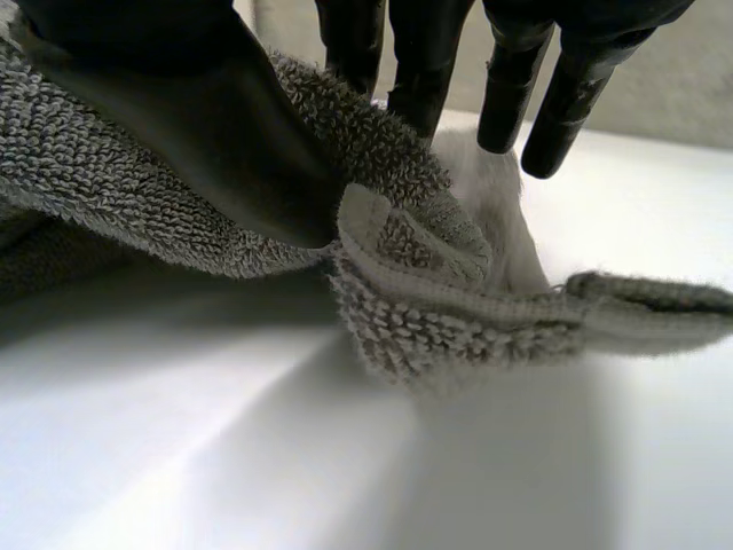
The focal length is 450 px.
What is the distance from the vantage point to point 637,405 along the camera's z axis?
9.43 inches

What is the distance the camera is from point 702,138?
536 millimetres

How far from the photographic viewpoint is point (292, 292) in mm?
323

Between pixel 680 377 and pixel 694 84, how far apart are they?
0.444 metres

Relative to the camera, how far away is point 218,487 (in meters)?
0.210

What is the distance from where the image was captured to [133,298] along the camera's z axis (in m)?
0.322

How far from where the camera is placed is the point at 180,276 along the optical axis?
0.339 meters

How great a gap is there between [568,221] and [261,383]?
297 mm

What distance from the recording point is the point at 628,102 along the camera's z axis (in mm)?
569

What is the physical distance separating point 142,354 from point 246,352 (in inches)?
2.63

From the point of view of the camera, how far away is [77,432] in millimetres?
240

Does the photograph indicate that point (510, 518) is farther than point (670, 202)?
No

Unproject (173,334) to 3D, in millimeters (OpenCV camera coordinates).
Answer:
(-123, 41, 294)

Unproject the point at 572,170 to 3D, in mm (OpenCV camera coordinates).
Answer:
(224, -108, 480)

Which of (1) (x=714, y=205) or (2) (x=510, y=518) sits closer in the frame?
(2) (x=510, y=518)

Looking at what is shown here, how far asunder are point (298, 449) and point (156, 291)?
17.4cm

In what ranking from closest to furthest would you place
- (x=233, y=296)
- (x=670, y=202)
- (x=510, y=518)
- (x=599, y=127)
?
(x=510, y=518) < (x=233, y=296) < (x=670, y=202) < (x=599, y=127)

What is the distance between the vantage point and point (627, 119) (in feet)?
1.891

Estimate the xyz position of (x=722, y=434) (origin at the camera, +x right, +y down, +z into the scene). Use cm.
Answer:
(17.9, 8.1, 22.3)

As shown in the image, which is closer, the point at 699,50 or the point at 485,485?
the point at 485,485

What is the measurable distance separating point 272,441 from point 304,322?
0.295 feet

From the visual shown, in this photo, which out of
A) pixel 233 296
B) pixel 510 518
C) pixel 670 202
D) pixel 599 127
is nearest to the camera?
pixel 510 518

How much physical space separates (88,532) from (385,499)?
134mm
